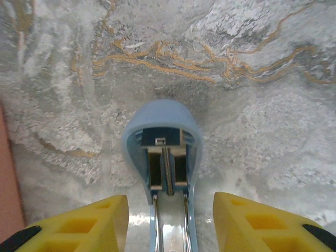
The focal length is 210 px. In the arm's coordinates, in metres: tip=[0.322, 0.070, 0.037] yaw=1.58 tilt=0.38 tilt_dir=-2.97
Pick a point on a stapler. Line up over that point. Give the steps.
Stapler: pixel (163, 132)
Spot straight below the gripper: (171, 196)
Offset right in the picture ≈ -0.001 m
Offset up in the picture ≈ 0.035 m
Picture right, in the arm's axes = (cos(yaw), sin(yaw)) = (cos(1.58), sin(1.58)) = (-0.009, 1.000)
Picture up, in the arm's axes = (-sin(yaw), cos(yaw)) = (-1.000, -0.009)
Move = offset right × picture right + offset up × picture up = -0.001 × (-0.009, 1.000) + 0.035 × (-1.000, -0.009) = (-0.035, -0.001) m
New position = tip + move = (0.322, 0.070) + (-0.035, -0.001) = (0.287, 0.069) m
Distance to move = √((-0.035)² + (-0.001)²) = 0.035 m
Lined up before the move (within 0.02 m)? 0.035 ≥ 0.02, so no
